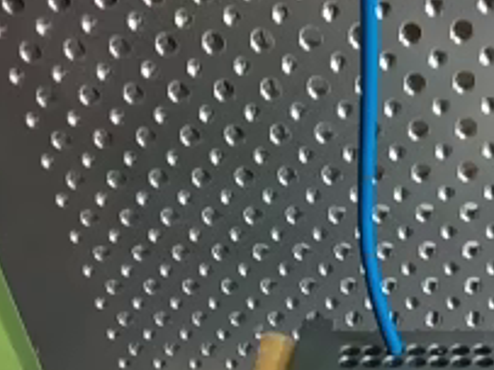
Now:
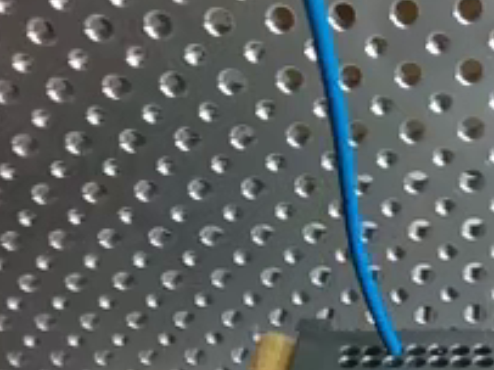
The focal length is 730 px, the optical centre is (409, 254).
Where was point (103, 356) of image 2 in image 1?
[207, 347]
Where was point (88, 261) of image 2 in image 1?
[201, 270]
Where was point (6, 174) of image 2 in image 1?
[141, 199]
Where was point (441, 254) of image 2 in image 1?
[488, 269]
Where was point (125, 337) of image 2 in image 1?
[225, 332]
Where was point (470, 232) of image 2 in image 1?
out of view
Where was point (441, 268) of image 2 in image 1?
[488, 281]
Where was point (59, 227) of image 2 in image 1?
[180, 242]
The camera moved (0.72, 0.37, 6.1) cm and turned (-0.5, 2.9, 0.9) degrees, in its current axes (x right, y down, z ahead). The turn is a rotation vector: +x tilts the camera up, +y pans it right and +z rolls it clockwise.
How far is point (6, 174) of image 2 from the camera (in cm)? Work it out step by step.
Same point in image 1: (141, 199)
Lens distortion: small
With the camera's turn undone = (141, 199) rotated by (0.5, -2.9, -0.9) degrees = (97, 196)
Parallax in x = 97 - 6 = 91 px
Pixels from centre = 97 - 409 = -312 px
Depth = (focal length * move right - pixels from centre * move ahead) / parallax = (730 * 0.72 - (-312) * 6.1) / 91 = (525.6 - (-1903.2)) / 91 = 2428.8 / 91 = 26.7 cm
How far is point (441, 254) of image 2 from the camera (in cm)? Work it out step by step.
Same point in image 1: (488, 269)
Lens distortion: small
With the camera's turn undone = (488, 269) rotated by (0.5, -2.9, -0.9) degrees = (451, 262)
Parallax in x = 451 - 441 = 10 px
Pixels from centre = 451 - 409 = 42 px
Depth = (focal length * move right - pixels from centre * move ahead) / parallax = (730 * 0.72 - 42 * 6.1) / 10 = (525.6 - 256.2) / 10 = 269.4 / 10 = 26.9 cm
